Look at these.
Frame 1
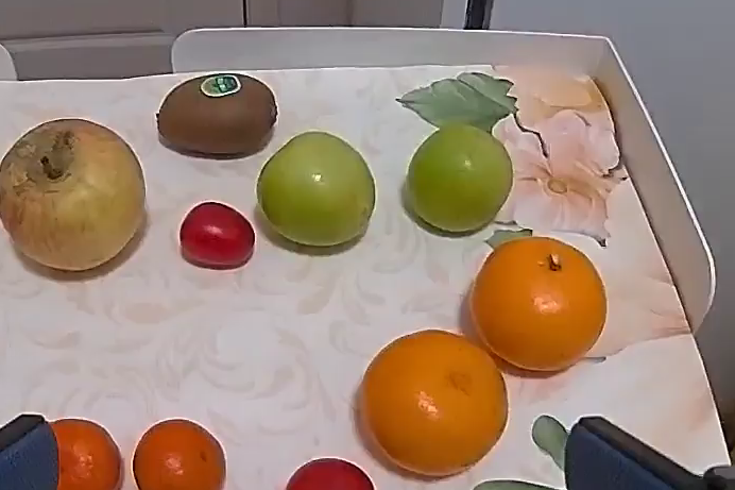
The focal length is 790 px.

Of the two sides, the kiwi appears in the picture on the left.
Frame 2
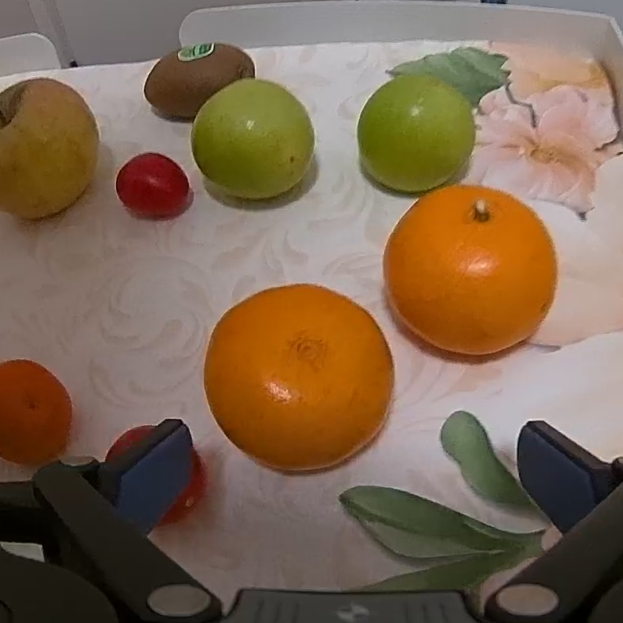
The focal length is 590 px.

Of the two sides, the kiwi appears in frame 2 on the left.
